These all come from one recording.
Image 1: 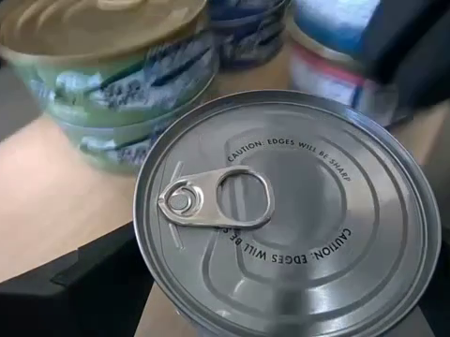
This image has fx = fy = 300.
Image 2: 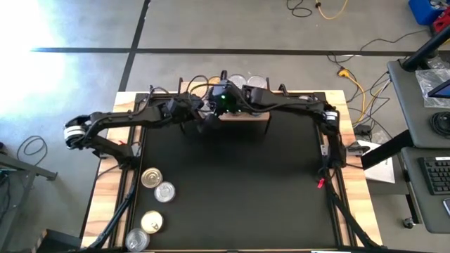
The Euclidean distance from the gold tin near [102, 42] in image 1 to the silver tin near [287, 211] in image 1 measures 8.9cm.
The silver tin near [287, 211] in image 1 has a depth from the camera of 8.6cm.
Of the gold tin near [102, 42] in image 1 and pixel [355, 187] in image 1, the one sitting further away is the gold tin near [102, 42] in image 1.
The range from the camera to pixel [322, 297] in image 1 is 7.3cm.
